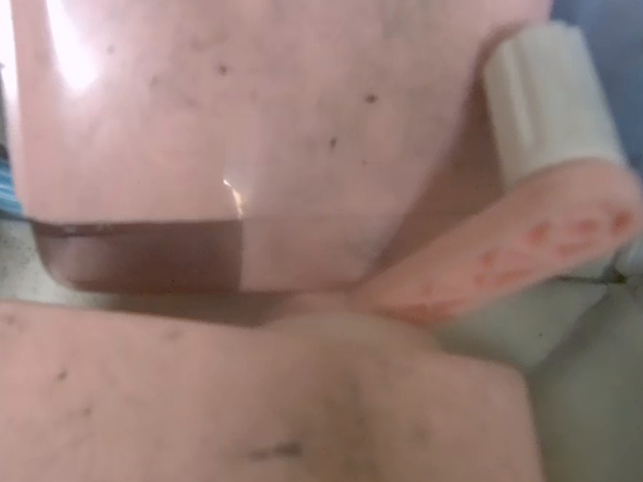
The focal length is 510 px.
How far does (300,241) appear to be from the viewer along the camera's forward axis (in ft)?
0.260

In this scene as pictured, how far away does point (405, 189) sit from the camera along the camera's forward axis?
0.080 m

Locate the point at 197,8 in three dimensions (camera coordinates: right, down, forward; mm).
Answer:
(-17, -30, 70)

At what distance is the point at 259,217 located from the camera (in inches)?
3.00

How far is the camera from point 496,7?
3.00 inches

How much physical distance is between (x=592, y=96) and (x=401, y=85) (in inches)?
0.83

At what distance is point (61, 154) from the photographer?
0.229 feet

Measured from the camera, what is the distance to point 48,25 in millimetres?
65

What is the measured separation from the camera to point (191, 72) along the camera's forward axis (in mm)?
72

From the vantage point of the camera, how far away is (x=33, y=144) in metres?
0.068

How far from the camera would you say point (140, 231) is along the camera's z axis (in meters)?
0.072

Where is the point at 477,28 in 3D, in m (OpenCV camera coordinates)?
(0.019, -0.026, 0.076)

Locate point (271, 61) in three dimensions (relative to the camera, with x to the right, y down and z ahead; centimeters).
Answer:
(-0.7, -2.2, 6.9)
